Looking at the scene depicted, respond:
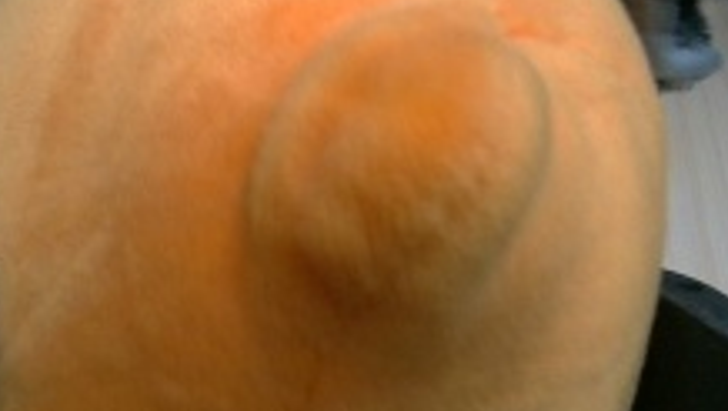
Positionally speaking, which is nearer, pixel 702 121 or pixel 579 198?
pixel 579 198

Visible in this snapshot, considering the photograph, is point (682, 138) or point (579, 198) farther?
point (682, 138)

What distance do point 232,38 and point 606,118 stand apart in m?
0.04

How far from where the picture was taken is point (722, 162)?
0.23 meters

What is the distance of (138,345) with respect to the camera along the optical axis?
0.07 meters

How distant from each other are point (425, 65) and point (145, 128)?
0.03 metres

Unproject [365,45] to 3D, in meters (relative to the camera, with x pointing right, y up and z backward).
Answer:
(0.000, 0.014, -0.064)

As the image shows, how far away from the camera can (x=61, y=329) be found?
0.223 ft

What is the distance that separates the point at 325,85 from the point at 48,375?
0.04 m

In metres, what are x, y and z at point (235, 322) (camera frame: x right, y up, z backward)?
(-0.012, -0.011, -0.064)

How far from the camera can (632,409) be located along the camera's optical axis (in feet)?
0.31

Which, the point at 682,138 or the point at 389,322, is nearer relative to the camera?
the point at 389,322

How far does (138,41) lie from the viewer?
0.226 ft

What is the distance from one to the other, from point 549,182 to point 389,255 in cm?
1.7

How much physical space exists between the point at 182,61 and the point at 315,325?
27 mm

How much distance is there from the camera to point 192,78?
0.215 feet

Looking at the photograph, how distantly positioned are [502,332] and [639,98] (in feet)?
0.10

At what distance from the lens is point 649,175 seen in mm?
81

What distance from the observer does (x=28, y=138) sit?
0.07 m

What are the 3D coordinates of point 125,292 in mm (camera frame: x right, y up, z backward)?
(-23, -8, -66)

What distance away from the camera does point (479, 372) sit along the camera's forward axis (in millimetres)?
67
